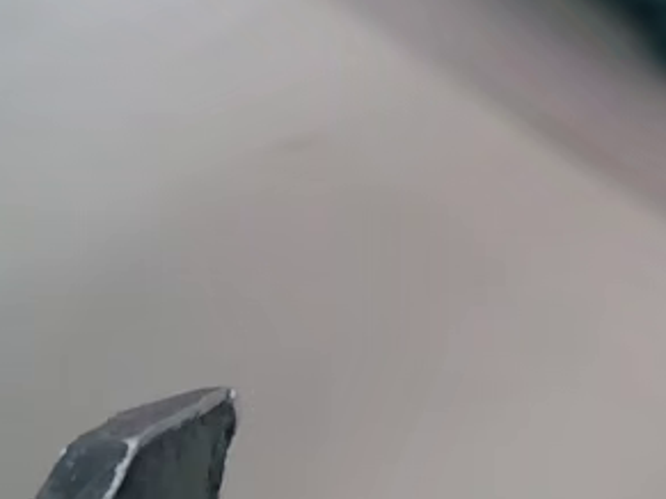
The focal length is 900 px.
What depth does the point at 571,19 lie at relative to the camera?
33.0 centimetres

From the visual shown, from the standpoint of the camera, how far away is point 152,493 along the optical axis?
0.079 metres

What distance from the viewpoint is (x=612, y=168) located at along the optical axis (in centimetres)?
28.6

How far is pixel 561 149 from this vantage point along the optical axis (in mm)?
292

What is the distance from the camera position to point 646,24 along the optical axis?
0.326m

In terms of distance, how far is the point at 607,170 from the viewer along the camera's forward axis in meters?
0.285

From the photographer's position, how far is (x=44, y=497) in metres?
0.073
